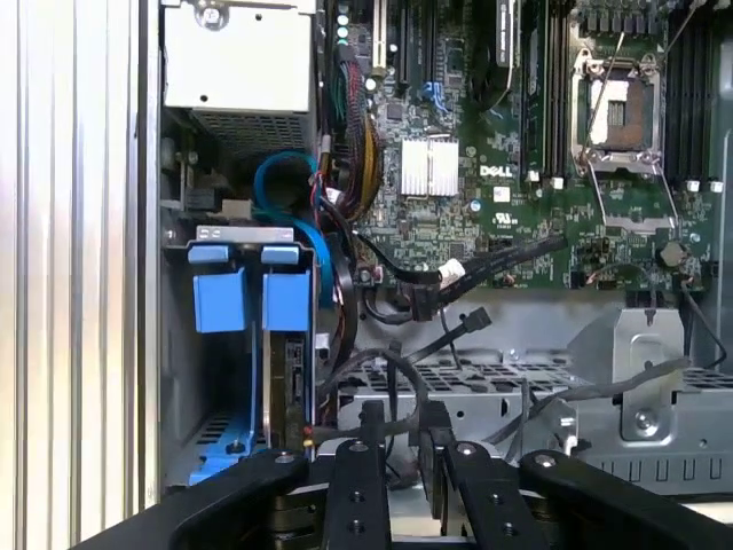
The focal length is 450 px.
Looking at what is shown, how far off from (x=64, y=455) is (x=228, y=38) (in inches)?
13.16

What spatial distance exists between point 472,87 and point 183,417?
1.007 ft

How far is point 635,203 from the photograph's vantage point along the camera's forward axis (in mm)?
368

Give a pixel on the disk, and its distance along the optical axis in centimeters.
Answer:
[286, 383], 21.7 centimeters

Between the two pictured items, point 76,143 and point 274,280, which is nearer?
point 274,280

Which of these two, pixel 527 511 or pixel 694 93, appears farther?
pixel 694 93

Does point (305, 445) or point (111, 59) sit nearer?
point (305, 445)

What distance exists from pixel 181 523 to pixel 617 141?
396 millimetres

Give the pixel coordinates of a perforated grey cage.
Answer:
(491, 383)

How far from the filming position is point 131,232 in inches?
13.73

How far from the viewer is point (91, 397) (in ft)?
1.142

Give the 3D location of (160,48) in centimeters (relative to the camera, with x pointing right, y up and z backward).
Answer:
(-8.9, 9.9, -19.3)

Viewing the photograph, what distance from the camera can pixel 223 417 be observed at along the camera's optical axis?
0.953 ft

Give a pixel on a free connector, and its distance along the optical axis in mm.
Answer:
[477,321], 328 mm

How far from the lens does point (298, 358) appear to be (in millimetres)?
216

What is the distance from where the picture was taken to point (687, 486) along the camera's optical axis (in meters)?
0.293

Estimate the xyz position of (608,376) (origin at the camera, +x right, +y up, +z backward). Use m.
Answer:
(0.156, -0.062, -0.290)

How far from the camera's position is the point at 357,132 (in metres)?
0.268

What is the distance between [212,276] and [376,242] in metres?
0.165

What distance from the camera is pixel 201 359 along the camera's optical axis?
0.887 feet
